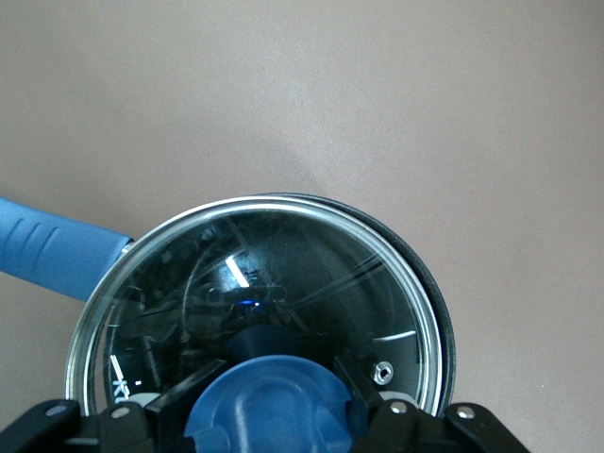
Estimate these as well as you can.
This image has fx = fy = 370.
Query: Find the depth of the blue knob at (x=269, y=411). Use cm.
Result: 13 centimetres
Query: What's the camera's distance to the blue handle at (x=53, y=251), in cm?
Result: 17 centimetres
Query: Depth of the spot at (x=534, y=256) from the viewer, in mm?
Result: 258 millimetres
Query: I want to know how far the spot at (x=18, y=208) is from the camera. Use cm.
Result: 16 centimetres
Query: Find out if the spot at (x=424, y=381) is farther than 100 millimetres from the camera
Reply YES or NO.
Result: YES
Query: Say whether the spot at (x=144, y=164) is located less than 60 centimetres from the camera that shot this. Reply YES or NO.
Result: YES
